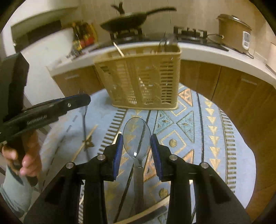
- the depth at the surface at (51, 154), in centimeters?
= 22.6
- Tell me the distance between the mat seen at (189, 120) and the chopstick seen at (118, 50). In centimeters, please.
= 24.4
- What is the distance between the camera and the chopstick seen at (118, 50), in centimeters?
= 22.9
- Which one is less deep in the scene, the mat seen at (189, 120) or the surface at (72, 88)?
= mat seen at (189, 120)
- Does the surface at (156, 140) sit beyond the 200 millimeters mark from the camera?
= no
